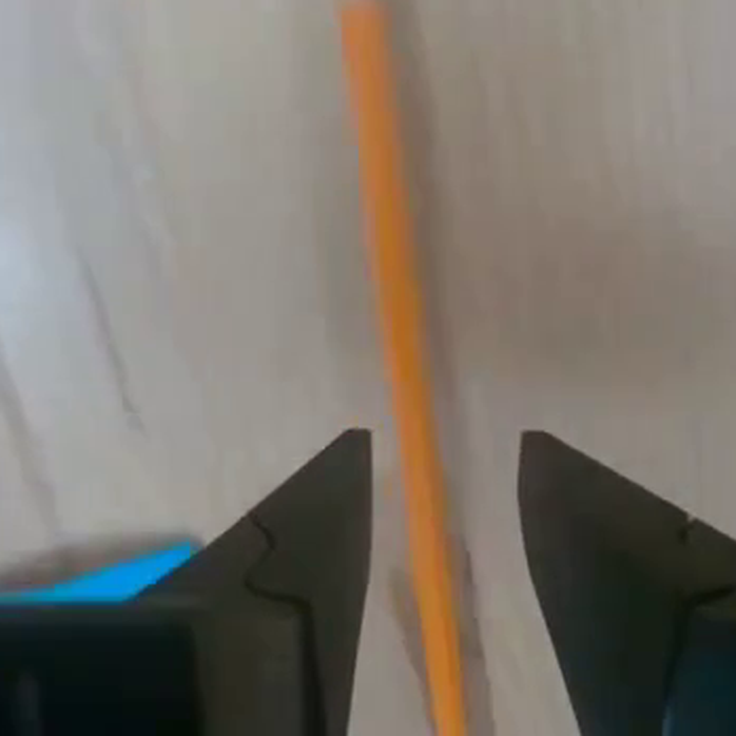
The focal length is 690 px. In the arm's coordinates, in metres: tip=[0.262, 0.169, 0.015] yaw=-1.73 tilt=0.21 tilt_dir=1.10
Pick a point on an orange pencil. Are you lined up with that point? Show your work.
Orange pencil: pixel (397, 313)
Going straight down, the gripper lands at: (473, 414)
Error right in the image ≈ -0.014 m
Error up in the image ≈ 0.020 m
Image right, in the arm's axes = (cos(yaw), sin(yaw)) = (cos(-1.73), sin(-1.73)) = (-0.159, -0.987)
Image up, in the arm's axes = (-sin(yaw), cos(yaw)) = (0.987, -0.159)
Move = error right × image right + error up × image up = -0.014 × (-0.159, -0.987) + 0.020 × (0.987, -0.159) = (0.022, 0.011) m
Target = tip + move = (0.262, 0.169) + (0.022, 0.011) = (0.284, 0.180) m
Distance to move = √(0.022² + 0.011²) = 0.025 m
Lined up (within 0.02 m)? 0.025 ≥ 0.02, so no
